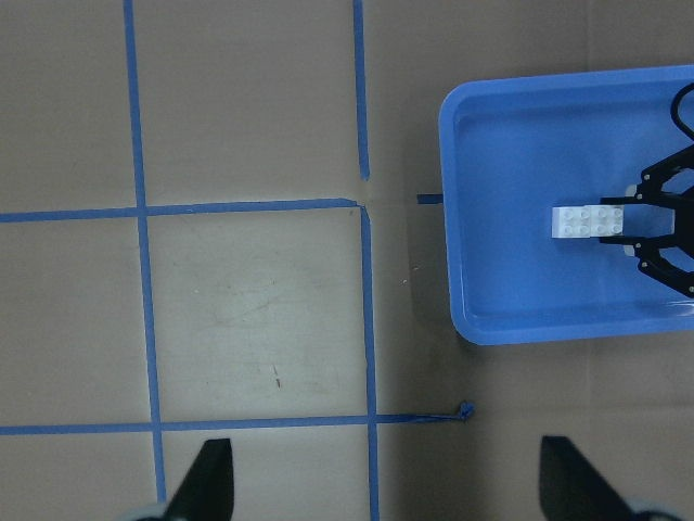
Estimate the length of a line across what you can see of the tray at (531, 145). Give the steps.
Actual size ≈ 26.3 cm
Opposite edges: (565, 75), (581, 336)
Apparent size = √((581 - 565)² + (336 - 75)²) = 261 px
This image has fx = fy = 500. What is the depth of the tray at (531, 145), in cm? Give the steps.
Depth = focal length × actual size / apparent size = 500 × 26.3 / 261 = 50.4 cm
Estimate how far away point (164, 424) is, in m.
0.562
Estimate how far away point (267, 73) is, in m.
0.529
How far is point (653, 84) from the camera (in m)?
0.499
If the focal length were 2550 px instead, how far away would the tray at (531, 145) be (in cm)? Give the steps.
Depth = focal length × actual size / apparent size = 2550 × 26.3 / 261 = 257.0 cm
